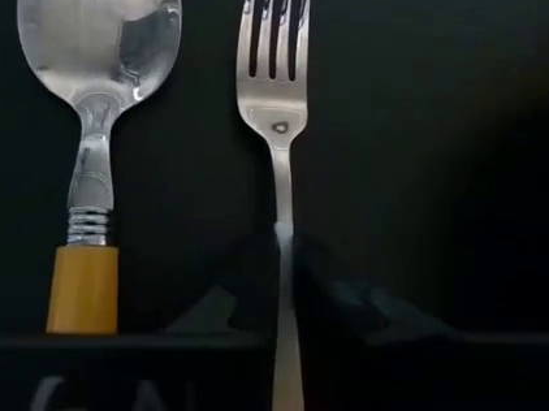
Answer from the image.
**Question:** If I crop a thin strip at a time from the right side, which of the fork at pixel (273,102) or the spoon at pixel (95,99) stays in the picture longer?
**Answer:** the spoon

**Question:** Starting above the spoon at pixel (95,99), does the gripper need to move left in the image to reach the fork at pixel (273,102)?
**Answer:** no

